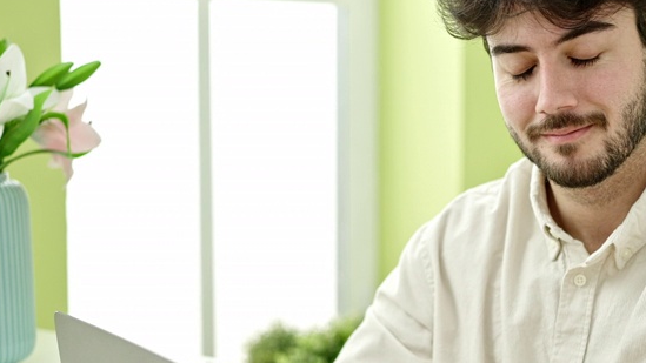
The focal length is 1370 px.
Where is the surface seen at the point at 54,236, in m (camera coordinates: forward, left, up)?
(2.12, 0.40, -0.08)

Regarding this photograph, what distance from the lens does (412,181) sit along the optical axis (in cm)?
286

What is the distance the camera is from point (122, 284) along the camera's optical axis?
2479 mm

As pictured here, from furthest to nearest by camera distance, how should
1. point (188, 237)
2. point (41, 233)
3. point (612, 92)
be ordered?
point (188, 237), point (41, 233), point (612, 92)

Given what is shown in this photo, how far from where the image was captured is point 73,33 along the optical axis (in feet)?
7.72

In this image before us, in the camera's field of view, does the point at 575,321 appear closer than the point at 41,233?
Yes

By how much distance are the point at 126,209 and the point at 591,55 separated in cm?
126

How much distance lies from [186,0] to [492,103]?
0.68 metres

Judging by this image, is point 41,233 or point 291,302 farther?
point 291,302

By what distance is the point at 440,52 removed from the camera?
2782 mm

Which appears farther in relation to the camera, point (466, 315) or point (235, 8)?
point (235, 8)

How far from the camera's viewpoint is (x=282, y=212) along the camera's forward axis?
2.77 metres

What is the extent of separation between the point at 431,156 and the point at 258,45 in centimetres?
42

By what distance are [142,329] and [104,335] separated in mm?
1424

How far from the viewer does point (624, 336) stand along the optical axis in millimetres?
1383

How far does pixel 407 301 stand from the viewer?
62.6 inches

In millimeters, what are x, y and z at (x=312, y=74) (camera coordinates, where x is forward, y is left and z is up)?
(2806, 20, 215)

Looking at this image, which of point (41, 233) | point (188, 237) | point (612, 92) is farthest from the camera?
point (188, 237)

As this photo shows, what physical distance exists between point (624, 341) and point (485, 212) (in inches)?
10.4

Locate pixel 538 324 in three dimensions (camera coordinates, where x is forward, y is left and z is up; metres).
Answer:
(1.47, -0.23, -0.16)

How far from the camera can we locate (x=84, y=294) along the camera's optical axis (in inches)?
95.3

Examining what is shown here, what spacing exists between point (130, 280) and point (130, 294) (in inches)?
1.0

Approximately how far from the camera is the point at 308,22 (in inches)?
110
